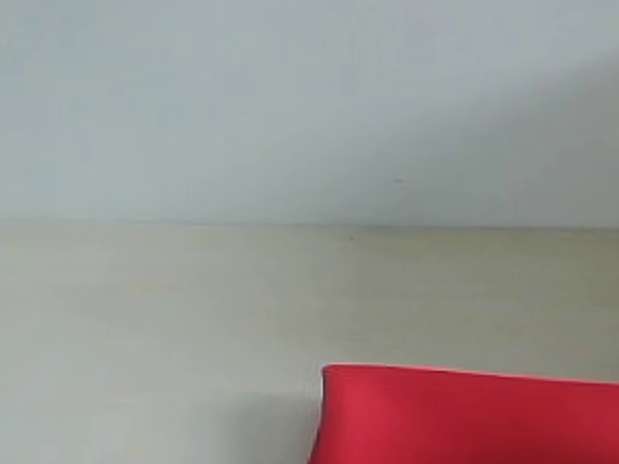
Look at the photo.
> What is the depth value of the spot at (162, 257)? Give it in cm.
Approximately 67.5 cm
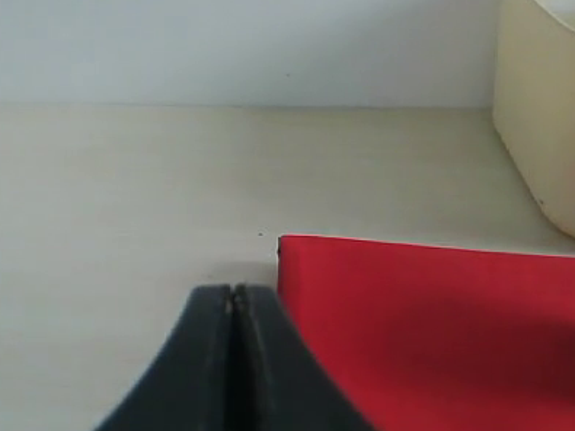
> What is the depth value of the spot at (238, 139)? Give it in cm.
Approximately 64.1 cm
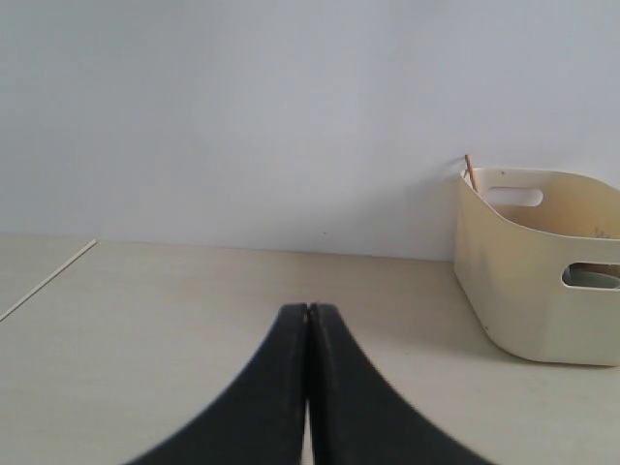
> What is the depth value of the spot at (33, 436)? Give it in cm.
Approximately 36.7 cm
